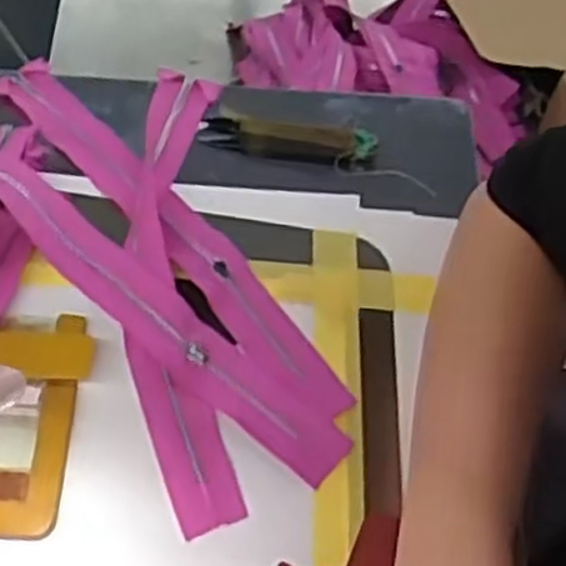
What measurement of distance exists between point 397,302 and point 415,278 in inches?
0.77

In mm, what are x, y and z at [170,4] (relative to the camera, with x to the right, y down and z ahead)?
(-124, -307, 1000)

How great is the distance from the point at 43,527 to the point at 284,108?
0.929 feet

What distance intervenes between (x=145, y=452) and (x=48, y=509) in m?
0.05

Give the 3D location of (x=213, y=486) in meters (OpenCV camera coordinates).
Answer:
(-0.034, 0.096, 0.446)

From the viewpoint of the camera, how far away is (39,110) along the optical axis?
540 mm

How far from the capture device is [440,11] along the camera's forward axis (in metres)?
1.01

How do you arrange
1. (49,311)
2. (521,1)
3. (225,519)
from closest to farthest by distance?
(225,519)
(49,311)
(521,1)

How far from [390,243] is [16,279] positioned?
0.21 meters

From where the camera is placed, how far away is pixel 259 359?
18.97 inches

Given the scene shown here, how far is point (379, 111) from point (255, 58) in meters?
0.35

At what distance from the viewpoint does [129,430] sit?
0.46m

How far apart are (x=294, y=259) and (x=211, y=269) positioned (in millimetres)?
50

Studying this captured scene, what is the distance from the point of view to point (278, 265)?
0.51 meters

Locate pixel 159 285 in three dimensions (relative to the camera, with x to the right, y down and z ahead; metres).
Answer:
(-0.065, 0.001, 0.484)

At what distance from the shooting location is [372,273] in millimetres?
516

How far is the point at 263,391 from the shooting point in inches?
18.64

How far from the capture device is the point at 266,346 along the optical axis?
0.48 m

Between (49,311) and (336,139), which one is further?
(336,139)

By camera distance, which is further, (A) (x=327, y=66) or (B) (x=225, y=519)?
(A) (x=327, y=66)

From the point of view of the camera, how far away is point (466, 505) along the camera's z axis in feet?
1.27

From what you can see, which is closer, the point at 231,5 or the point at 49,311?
the point at 49,311

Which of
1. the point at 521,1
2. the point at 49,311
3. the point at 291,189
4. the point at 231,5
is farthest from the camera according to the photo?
the point at 521,1
